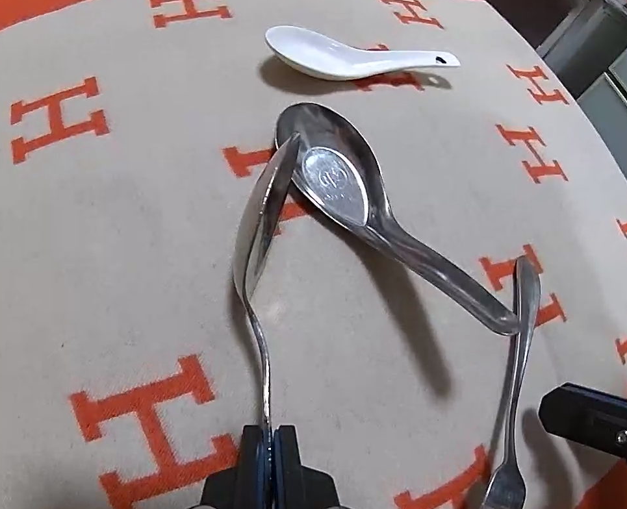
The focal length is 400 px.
Input: Could you tell me how far apart the cloth @ (34, 287) and the spot at pixel (91, 451) really are (meters)? It may not be in the frame, in which case answer 'NOT_FOUND'.
Output: 0.063
Input: If I'm looking through this camera, how far away is the fat metal soup spoon @ (338, 185) (meters)? It may not be in the frame, in which case answer 'NOT_FOUND'.
Output: 0.166
Input: What's the distance to the white spoon from the camera position (meters)? It may not be in the frame, in which case answer 'NOT_FOUND'.
Output: 0.197
